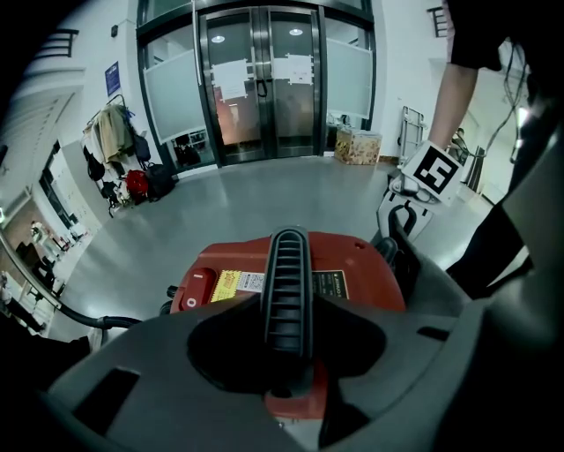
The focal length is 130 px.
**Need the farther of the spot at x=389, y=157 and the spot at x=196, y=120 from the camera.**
The spot at x=389, y=157 is further away.

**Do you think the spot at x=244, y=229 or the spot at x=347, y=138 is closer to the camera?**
the spot at x=244, y=229

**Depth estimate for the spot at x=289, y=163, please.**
Depth: 1.8 metres.

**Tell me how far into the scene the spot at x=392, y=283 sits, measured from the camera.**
I'd say 0.1 metres.

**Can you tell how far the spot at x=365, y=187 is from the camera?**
It's 1.2 metres away.

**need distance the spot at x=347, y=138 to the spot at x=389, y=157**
About 1.1 metres apart.

